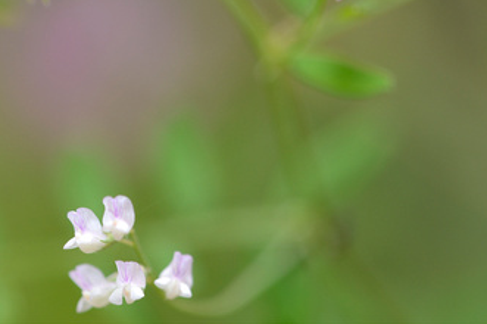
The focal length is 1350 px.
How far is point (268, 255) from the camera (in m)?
0.156
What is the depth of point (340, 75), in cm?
13.3
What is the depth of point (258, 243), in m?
0.158
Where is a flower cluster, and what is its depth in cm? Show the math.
Position in the image: (125, 270)
Edge pixels: (68, 215), (189, 296)
Size in the image = √((189 − 68)² + (296 − 215)²) = 146 px
Actual size ≈ 1.2 cm
Distance from the camera = focal length × actual size / size in the image = 1350 × 1.2 / 146 = 11.1 cm
